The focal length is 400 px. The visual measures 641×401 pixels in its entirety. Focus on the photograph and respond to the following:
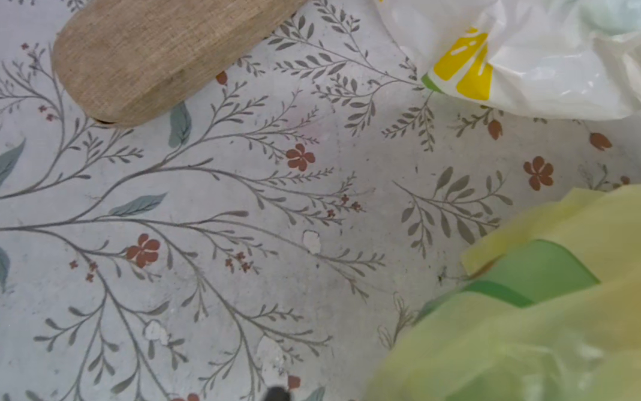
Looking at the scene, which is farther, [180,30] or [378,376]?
[180,30]

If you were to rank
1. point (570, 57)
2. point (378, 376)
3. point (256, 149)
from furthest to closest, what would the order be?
1. point (256, 149)
2. point (570, 57)
3. point (378, 376)

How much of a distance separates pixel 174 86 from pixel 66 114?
6.9 centimetres

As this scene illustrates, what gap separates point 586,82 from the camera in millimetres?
139

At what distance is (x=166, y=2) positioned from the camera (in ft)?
0.63

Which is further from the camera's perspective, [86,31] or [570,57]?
[86,31]

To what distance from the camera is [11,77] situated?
227 mm

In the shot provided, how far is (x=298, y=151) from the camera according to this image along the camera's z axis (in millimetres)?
210

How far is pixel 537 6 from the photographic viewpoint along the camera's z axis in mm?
122

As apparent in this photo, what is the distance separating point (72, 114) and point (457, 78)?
19.8cm

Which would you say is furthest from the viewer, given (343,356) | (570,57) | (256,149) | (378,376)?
(256,149)

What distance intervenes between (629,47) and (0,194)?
0.913 feet

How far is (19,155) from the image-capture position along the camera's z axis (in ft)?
0.72

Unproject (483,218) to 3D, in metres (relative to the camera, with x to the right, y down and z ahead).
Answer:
(0.082, 0.008, 0.197)

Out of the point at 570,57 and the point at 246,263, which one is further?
the point at 246,263

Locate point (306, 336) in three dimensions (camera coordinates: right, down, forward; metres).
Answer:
(-0.006, 0.059, 0.193)

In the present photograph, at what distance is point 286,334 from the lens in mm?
194

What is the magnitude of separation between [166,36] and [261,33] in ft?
0.16

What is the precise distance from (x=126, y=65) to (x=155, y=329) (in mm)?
116

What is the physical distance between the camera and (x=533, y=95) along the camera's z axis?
155 mm

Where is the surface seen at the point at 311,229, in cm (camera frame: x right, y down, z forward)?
(-0.4, 1.3, 20.3)

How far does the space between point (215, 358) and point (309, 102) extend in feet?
0.41

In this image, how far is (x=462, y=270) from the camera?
0.19 m
